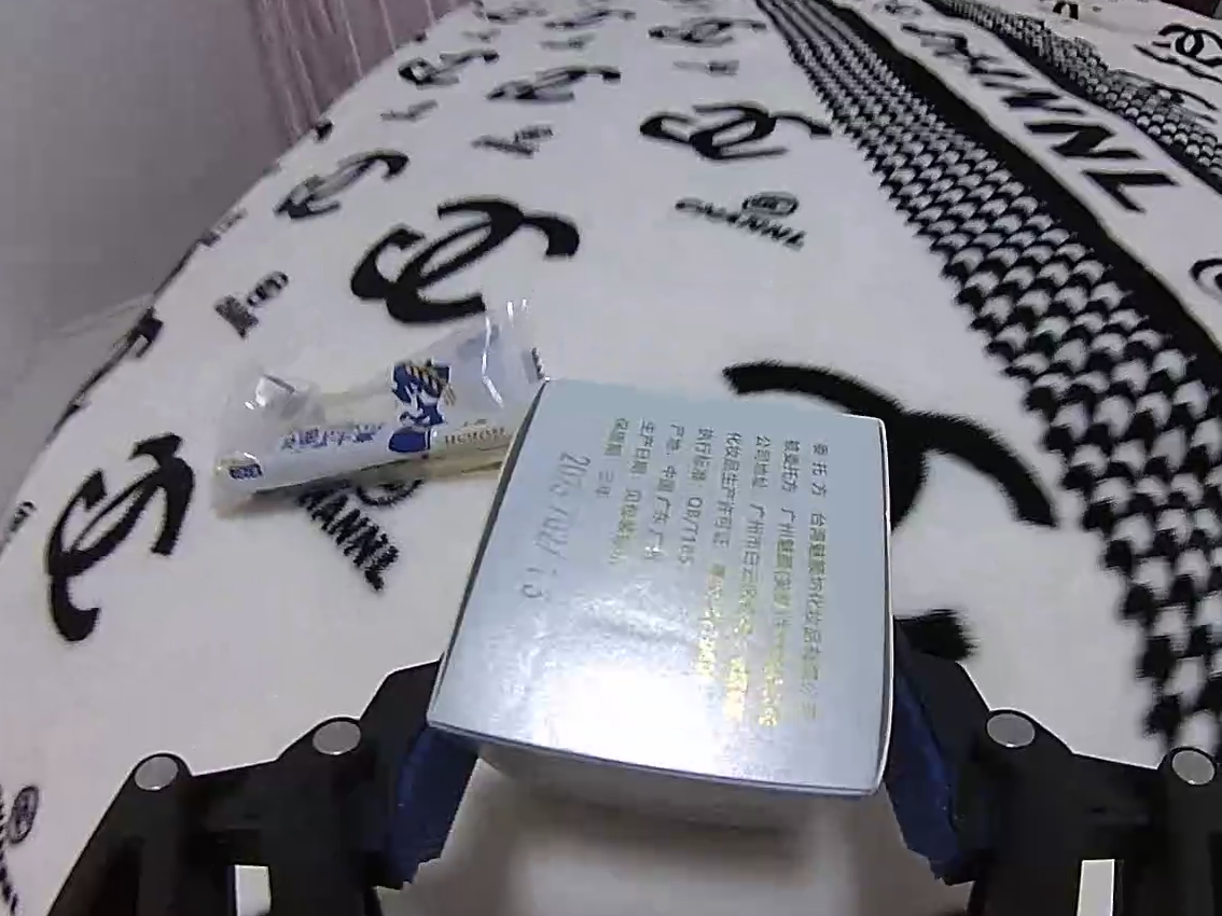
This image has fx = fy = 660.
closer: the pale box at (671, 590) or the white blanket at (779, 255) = pale box
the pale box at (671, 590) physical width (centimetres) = 5.9
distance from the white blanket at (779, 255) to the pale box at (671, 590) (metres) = 0.200
